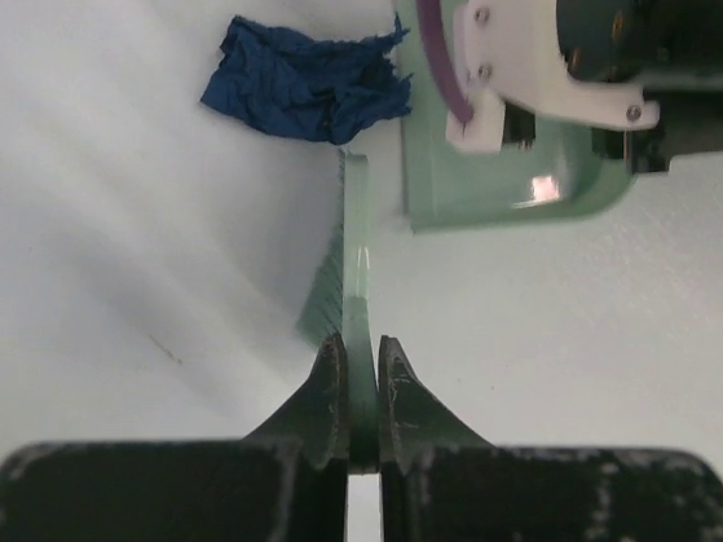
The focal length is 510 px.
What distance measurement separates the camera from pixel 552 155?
0.295m

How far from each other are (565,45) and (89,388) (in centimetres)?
31.5

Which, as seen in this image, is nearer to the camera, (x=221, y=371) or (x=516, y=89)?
(x=516, y=89)

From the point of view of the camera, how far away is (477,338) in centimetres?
30.9

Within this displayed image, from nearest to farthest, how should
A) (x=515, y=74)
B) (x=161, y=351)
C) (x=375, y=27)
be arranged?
(x=515, y=74) → (x=375, y=27) → (x=161, y=351)

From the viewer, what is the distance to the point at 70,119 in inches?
11.45

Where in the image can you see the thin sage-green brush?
(356,250)

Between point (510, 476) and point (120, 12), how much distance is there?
32.6 cm

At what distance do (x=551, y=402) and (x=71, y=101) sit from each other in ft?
1.107

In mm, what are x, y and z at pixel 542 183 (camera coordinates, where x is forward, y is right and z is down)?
(297, 108, -52)

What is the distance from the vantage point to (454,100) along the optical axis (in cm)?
17.5

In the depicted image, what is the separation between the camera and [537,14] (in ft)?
0.546

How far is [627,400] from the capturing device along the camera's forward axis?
1.033 feet

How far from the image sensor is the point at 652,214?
0.300 meters

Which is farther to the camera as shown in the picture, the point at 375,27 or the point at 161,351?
the point at 161,351

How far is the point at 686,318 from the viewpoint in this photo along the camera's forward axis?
0.308 metres

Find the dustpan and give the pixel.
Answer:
(474, 192)

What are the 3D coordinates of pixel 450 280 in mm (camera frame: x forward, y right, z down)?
(304, 54, 6)

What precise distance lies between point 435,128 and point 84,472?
277mm
